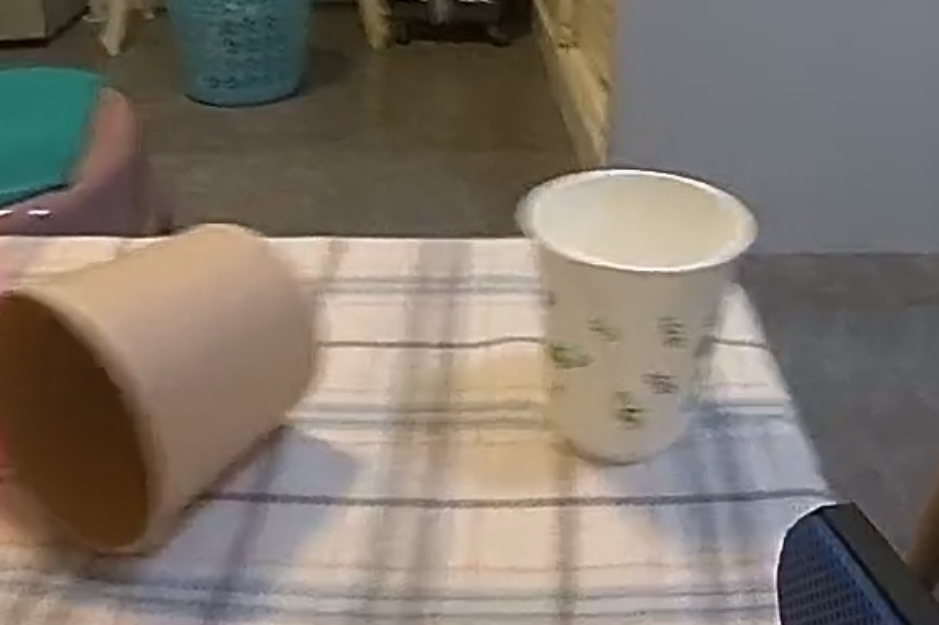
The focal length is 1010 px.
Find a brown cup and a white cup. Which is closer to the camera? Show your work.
Brown cup: pixel (134, 377), depth ~ 26.0 cm
White cup: pixel (624, 363), depth ~ 30.5 cm
Depths: 26.0 < 30.5
Closer: brown cup
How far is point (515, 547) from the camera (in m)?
0.29
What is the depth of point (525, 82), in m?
2.29
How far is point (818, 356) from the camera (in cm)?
125.2
